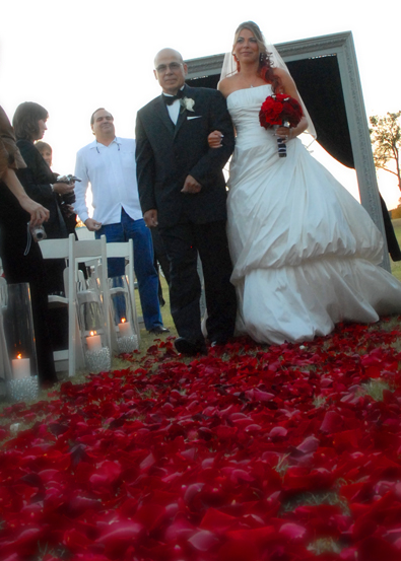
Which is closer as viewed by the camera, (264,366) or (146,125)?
(264,366)

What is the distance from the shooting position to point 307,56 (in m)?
8.46

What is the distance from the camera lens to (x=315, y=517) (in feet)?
4.60

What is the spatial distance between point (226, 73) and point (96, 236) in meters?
3.09

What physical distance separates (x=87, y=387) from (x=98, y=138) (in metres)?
4.80

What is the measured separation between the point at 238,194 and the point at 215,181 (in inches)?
10.0

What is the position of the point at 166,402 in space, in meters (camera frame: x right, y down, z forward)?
(-0.15, 0.53, 3.22)

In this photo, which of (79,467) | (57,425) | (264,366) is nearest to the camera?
(79,467)

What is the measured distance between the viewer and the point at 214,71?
839 centimetres

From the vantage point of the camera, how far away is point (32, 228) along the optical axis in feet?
14.5

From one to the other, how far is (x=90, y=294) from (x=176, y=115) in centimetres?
158

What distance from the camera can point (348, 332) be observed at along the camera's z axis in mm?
5370

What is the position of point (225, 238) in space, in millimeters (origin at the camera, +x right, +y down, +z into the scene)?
(202, -331, 5988)

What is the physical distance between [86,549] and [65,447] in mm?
1038

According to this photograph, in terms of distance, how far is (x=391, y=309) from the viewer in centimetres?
618

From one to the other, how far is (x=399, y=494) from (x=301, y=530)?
0.76 ft

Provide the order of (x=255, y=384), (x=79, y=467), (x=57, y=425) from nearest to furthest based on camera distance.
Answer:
(x=79, y=467) → (x=57, y=425) → (x=255, y=384)

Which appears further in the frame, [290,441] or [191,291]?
[191,291]

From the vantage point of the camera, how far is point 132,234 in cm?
814

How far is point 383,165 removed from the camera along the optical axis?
11.9 metres

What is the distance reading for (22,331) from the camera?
446 cm

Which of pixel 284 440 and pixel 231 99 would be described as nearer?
pixel 284 440

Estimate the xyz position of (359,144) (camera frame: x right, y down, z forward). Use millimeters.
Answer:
(1754, -1493, 8335)
